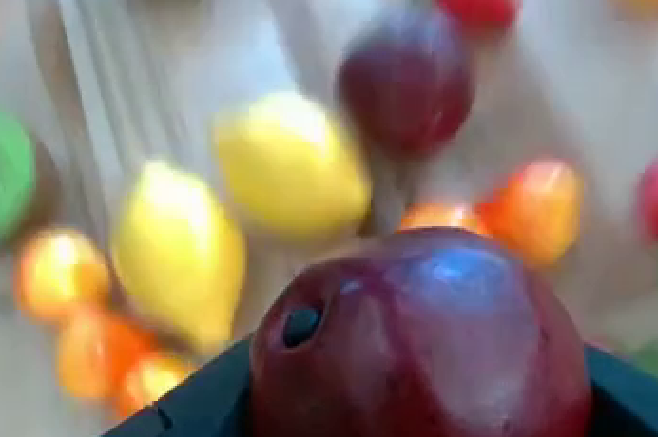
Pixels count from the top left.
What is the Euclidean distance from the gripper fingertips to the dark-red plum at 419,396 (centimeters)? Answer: 4.1cm
